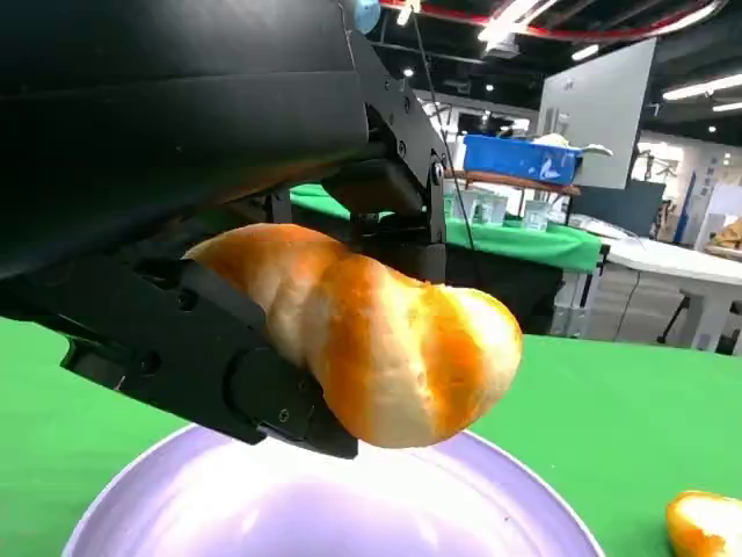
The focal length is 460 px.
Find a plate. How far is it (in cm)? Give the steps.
Position in the image: (337, 511)
Endpoints: (102, 491), (553, 491)
Apparent size = 553 - 102 = 451 px
Actual size ≈ 18.8 cm
Depth = focal length * actual size / apparent size = 460 * 18.8 / 451 = 19.2 cm
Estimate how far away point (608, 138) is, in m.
1.16
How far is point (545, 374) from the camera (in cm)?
41.2
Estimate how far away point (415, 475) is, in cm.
23.9
